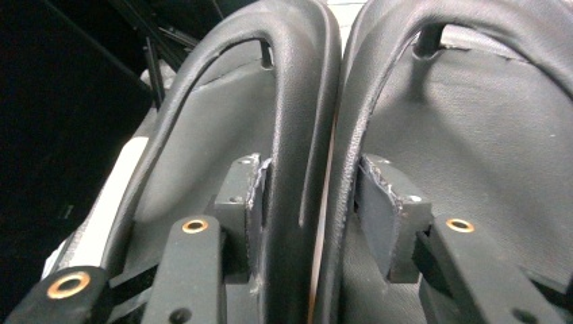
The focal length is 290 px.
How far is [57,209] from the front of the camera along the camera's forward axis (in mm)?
1071

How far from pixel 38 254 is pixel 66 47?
2.418ft

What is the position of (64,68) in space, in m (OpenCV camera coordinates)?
(-0.751, -0.321, 0.989)

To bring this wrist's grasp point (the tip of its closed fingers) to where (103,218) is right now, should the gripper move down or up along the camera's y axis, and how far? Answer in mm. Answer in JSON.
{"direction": "down", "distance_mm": 72}

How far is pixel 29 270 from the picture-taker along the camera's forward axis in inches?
40.51

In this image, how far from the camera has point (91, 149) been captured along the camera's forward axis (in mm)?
1136

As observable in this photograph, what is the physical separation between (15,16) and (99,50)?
0.257 meters

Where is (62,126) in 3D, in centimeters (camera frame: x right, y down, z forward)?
(-78.3, -12.8, 102.5)

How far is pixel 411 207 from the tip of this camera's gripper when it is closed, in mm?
44

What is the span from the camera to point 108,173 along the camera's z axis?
122.6cm

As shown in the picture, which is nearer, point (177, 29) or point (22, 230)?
point (22, 230)

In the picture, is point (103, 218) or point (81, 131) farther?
point (81, 131)

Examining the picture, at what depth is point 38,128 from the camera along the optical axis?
95.8cm

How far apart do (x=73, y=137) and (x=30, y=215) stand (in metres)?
0.299

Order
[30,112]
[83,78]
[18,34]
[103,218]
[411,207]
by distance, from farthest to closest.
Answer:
[83,78], [30,112], [18,34], [103,218], [411,207]

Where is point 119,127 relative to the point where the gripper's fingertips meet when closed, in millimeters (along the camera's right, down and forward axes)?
(-707, -156, 1118)

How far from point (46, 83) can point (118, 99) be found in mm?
269

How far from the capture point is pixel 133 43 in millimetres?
1245

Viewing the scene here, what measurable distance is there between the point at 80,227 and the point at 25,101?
0.518 m

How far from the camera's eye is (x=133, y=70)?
1.276 metres

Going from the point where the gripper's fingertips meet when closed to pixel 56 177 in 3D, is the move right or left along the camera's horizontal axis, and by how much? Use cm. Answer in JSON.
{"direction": "left", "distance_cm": 82.8}

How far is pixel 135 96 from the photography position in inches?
50.17

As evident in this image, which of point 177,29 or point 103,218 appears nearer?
point 103,218

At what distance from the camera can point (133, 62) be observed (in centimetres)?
126.8

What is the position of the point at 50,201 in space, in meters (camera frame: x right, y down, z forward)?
(-0.840, 0.141, 1.043)

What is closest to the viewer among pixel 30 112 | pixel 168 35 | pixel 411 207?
pixel 411 207

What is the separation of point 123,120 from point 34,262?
0.610m
